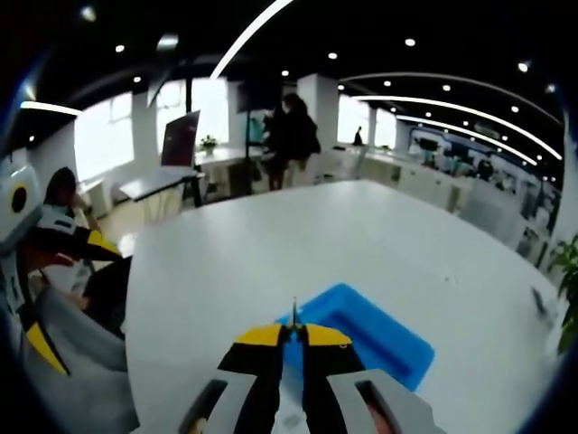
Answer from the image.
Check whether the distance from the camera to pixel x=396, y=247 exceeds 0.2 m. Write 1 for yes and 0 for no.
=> 1
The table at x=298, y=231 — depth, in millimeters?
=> 500 mm
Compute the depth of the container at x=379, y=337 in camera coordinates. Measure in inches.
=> 8.2 in
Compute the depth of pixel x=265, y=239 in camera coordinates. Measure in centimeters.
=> 46.1 cm
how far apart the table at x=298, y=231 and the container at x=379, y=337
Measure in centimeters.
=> 34.0 cm
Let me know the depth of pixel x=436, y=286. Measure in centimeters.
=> 30.7 cm
